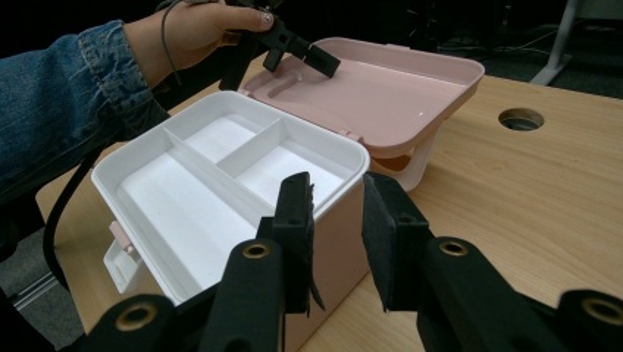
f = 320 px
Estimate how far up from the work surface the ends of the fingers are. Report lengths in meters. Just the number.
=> 0.20
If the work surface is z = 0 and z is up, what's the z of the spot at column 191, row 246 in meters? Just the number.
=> 0.11
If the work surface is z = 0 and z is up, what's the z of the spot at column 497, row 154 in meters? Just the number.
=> 0.00
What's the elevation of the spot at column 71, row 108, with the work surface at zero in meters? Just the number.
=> 0.17
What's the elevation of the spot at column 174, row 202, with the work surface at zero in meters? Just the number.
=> 0.11
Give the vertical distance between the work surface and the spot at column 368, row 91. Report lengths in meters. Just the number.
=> 0.09
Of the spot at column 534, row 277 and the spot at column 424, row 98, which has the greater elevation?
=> spot at column 424, row 98
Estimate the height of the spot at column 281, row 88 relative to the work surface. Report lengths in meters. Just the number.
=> 0.10
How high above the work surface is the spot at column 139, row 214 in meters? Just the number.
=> 0.11
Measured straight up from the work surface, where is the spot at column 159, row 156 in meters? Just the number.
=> 0.11
